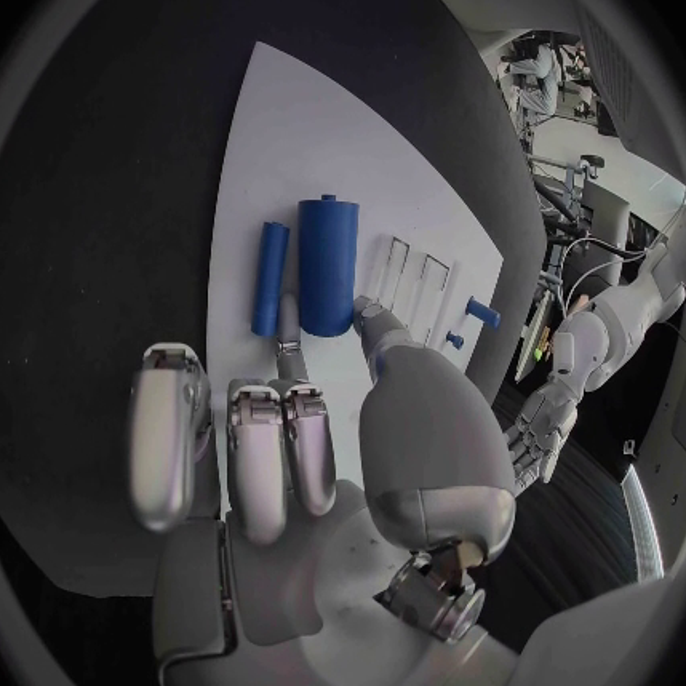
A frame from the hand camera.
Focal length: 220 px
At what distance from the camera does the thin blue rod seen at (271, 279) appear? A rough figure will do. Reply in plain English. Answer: The range from the camera to the thin blue rod seen at (271, 279) is 108 mm.
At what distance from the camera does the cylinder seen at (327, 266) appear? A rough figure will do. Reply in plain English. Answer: The range from the camera to the cylinder seen at (327, 266) is 110 mm.
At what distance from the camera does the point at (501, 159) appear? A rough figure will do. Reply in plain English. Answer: The range from the camera to the point at (501, 159) is 219 mm.
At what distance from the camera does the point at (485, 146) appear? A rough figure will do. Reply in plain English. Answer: The range from the camera to the point at (485, 146) is 194 mm.
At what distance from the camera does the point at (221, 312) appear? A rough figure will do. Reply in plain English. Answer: The range from the camera to the point at (221, 312) is 112 mm.
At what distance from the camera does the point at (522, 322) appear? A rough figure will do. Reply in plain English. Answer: The range from the camera to the point at (522, 322) is 545 mm.
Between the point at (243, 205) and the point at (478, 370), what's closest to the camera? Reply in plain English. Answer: Checking the point at (243, 205) against the point at (478, 370), the one with less depth is the point at (243, 205).
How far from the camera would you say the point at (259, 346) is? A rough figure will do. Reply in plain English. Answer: From the look of it, the point at (259, 346) is 132 mm from the camera.
